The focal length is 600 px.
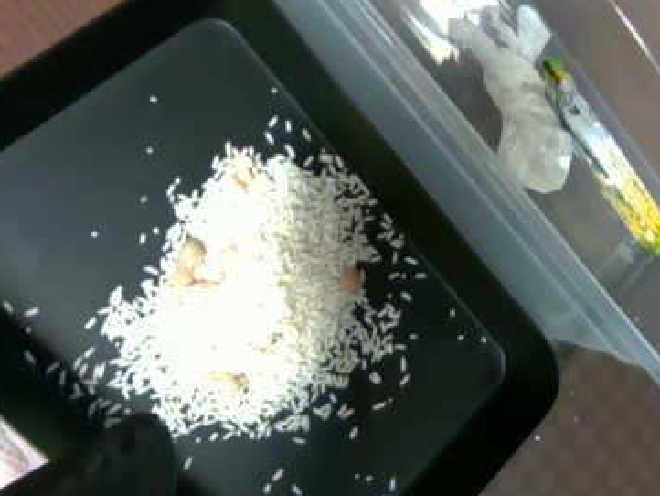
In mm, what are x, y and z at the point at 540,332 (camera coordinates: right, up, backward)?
(109, -44, -297)

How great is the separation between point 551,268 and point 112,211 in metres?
0.197

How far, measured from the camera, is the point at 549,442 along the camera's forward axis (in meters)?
0.335

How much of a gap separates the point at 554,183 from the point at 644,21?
3.61 inches

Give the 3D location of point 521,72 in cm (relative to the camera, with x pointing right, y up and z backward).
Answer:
(10.1, 9.3, -29.9)

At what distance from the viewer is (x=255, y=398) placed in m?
0.299

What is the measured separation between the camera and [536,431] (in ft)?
1.090

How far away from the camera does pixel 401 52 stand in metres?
0.215

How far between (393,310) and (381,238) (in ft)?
0.126

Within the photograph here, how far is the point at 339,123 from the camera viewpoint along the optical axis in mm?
301

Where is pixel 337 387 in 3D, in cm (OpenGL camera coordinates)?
(0.5, -7.1, -30.8)

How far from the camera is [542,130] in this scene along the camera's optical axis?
29.5 centimetres

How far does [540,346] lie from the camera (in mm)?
300

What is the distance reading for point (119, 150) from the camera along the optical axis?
11.38 inches

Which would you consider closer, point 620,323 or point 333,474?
point 620,323

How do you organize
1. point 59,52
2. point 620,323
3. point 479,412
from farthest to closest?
point 479,412 → point 59,52 → point 620,323

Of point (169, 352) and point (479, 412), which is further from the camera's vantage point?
point (479, 412)

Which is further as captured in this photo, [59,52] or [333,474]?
[333,474]

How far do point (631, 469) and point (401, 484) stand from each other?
154 millimetres

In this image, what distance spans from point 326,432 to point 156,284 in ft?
0.360

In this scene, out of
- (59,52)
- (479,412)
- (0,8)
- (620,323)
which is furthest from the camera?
(479,412)

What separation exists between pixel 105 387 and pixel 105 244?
0.208 feet

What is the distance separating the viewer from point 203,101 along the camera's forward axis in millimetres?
298
